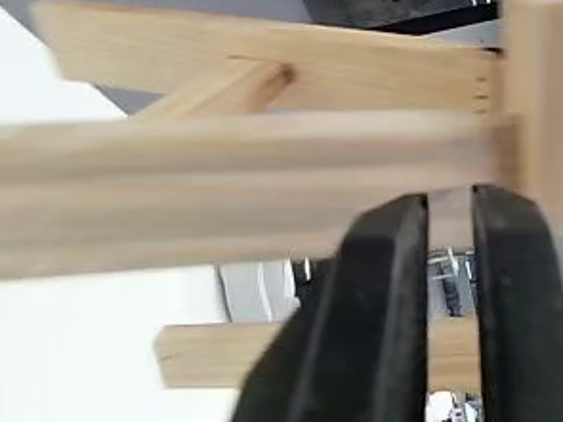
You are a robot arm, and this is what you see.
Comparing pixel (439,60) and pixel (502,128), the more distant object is pixel (439,60).
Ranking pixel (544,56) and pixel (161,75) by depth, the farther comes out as pixel (161,75).
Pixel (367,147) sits 11 centimeters from the camera.
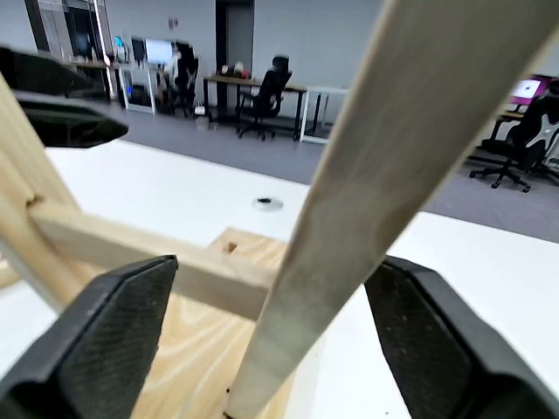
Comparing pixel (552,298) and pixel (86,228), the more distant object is pixel (552,298).
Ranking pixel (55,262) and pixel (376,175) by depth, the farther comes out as pixel (55,262).
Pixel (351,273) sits 7 centimeters from the camera.
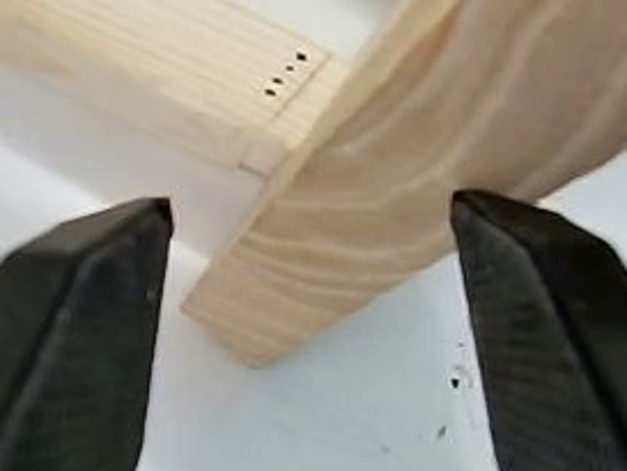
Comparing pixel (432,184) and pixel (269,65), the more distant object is pixel (269,65).
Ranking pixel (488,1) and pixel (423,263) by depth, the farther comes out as pixel (423,263).
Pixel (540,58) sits 8 centimeters from the camera.
